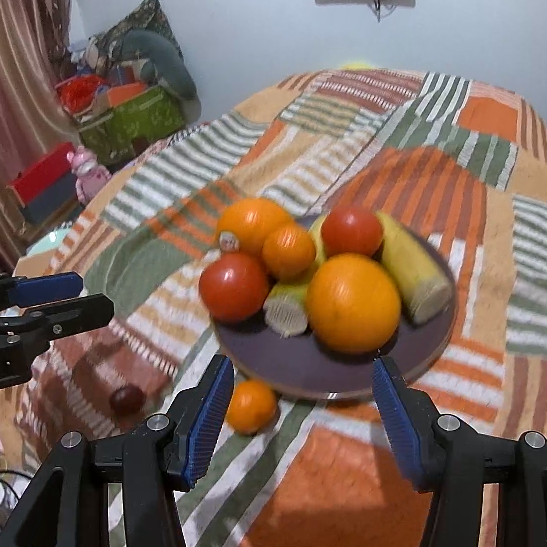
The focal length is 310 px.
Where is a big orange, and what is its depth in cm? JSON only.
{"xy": [352, 303], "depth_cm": 17.2}
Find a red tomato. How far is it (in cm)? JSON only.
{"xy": [233, 287], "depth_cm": 19.9}
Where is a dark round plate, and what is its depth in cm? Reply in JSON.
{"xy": [299, 368], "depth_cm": 19.7}
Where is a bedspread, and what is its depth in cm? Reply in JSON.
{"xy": [302, 512], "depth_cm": 12.8}
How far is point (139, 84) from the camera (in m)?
1.122
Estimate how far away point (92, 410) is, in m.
0.176
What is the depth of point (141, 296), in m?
0.262
